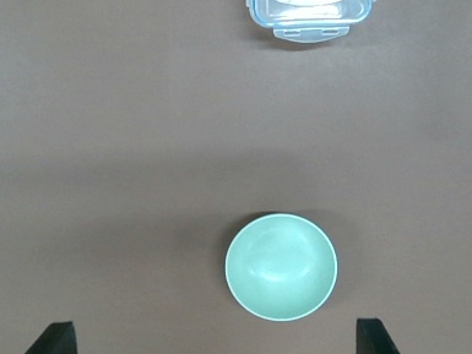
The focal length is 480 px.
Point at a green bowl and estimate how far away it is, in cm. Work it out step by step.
Location: (282, 263)
Opposite edges: (226, 267), (336, 267)
Size in the image = 336 - 226 = 110 px
True size: about 13.6 cm
Distance = focal length * true size / size in the image = 480 * 13.6 / 110 = 59.3 cm
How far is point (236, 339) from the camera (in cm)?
64.5
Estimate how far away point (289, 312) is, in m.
0.590
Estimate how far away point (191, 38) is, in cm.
59.4
